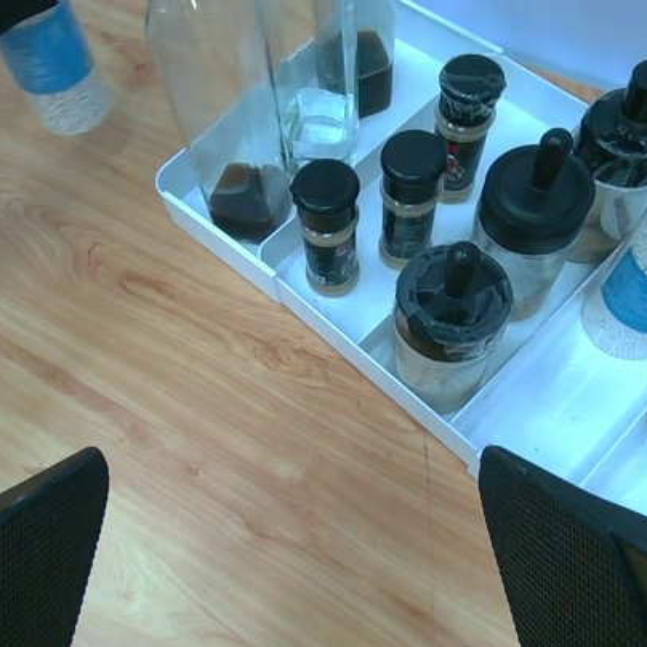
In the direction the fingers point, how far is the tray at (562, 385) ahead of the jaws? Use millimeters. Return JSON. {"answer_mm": 190}
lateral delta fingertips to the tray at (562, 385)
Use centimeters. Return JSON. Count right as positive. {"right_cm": 18.0}
